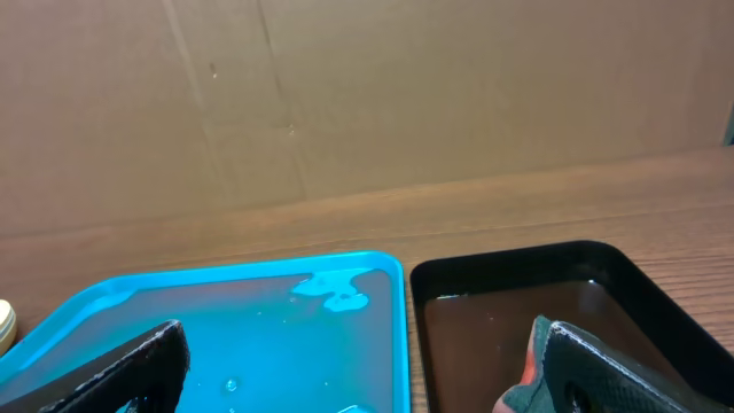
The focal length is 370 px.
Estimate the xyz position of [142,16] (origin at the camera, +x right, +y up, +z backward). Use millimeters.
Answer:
(-330, 282, -551)

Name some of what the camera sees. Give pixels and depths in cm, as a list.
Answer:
- red-and-grey sponge [525, 384]: 25.0 cm
- narrow black tray [505, 287]: 36.2 cm

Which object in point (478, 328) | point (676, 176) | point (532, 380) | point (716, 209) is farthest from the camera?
point (676, 176)

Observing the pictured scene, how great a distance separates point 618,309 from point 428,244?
0.203 metres

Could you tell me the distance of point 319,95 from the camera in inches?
22.90

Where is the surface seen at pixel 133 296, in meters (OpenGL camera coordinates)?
(-0.288, -0.115, -0.463)

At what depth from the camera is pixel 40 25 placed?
0.568 m

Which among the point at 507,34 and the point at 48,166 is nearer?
the point at 507,34

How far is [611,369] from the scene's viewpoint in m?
0.072

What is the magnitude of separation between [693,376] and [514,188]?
13.32 inches

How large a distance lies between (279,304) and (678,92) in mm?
633

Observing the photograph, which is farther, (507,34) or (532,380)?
(507,34)

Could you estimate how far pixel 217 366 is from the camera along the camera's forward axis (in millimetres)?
335

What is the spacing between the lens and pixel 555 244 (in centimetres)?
35.2

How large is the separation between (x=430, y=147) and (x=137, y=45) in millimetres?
484

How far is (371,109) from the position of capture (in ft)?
1.916

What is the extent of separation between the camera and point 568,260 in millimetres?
355

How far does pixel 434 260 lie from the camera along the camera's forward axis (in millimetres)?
355
